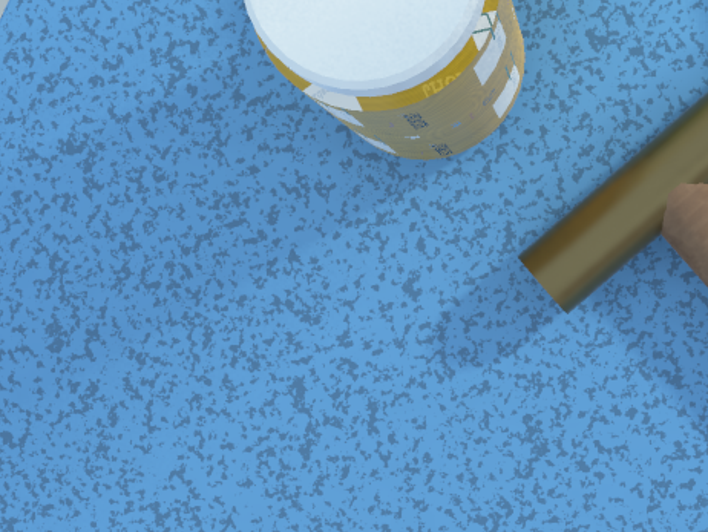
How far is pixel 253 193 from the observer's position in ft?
1.64

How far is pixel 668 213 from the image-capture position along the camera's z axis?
44.9 centimetres

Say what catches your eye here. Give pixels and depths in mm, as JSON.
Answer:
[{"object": "jar", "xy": [385, 0], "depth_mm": 356}]

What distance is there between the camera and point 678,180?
0.45 meters

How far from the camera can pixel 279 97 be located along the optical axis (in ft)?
1.64

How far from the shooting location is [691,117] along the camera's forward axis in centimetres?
45.0

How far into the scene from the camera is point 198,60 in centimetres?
50.7

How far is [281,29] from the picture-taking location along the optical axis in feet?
1.19

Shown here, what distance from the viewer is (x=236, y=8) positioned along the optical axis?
50.5 centimetres
